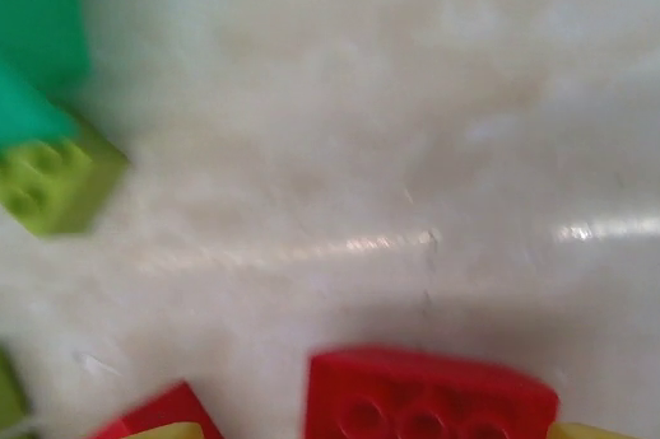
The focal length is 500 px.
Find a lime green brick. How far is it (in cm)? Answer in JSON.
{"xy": [54, 186], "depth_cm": 14.9}
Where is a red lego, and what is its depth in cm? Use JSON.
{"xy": [444, 425], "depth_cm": 12.5}
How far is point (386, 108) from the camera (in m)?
0.144
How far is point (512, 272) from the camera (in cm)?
14.1
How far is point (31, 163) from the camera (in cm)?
14.8
